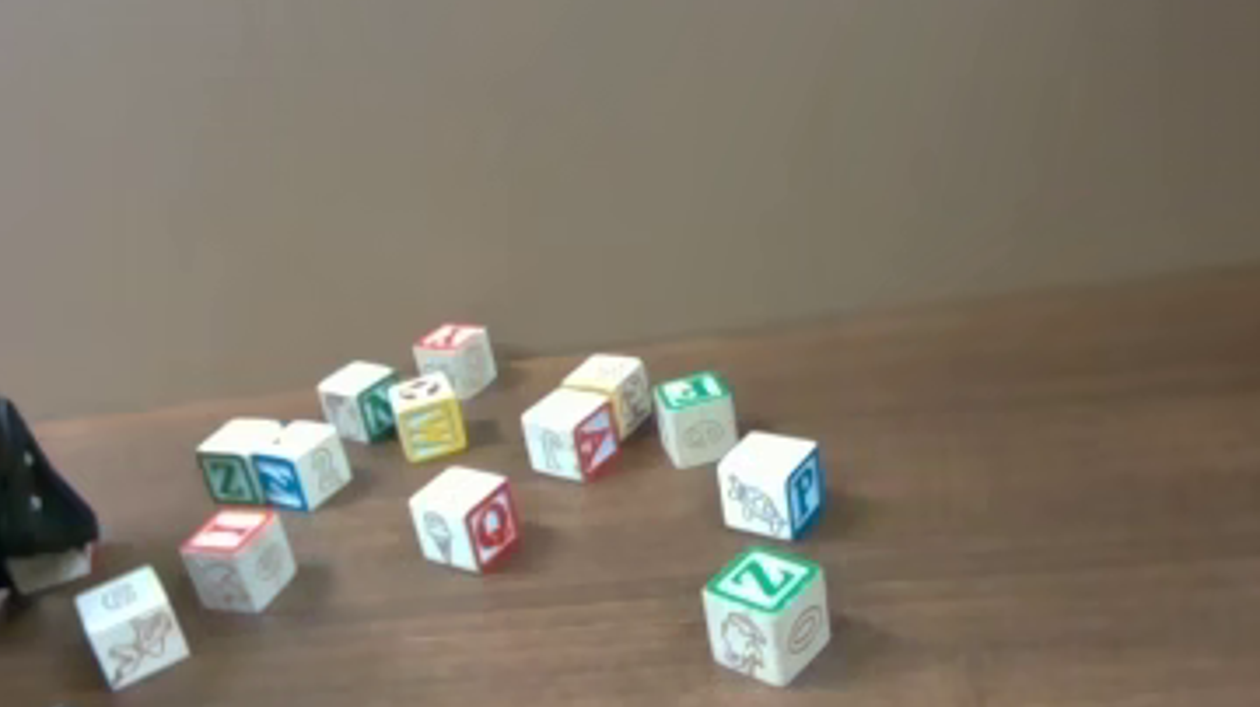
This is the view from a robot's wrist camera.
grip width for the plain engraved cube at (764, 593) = 4 centimeters
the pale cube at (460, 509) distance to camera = 46 centimeters
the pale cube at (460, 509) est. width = 4 centimeters
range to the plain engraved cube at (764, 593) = 37 centimeters
